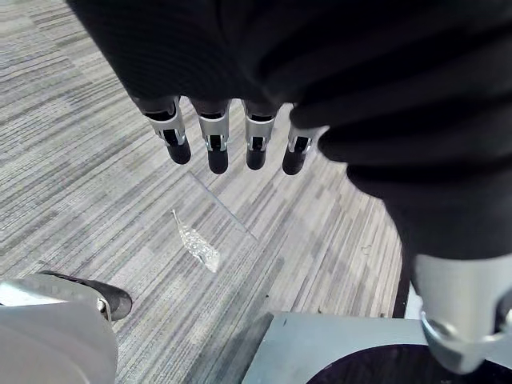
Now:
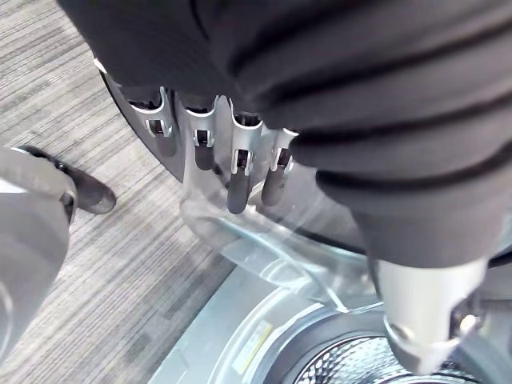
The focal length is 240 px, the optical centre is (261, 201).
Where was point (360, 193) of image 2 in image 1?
on the gripper
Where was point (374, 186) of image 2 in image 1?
on the gripper
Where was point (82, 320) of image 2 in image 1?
out of view
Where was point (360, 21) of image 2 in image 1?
on the gripper
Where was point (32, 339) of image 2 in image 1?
out of view
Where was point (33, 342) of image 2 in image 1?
out of view
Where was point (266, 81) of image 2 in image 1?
on the gripper
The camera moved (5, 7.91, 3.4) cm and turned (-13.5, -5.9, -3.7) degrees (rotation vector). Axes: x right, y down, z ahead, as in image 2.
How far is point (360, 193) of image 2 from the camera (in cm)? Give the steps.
Match in image 1: it moves with the camera, so can't triangulate
Estimated depth ≈ 6.4 cm
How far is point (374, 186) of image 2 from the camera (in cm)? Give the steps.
Match in image 1: it moves with the camera, so can't triangulate
Estimated depth ≈ 6.1 cm
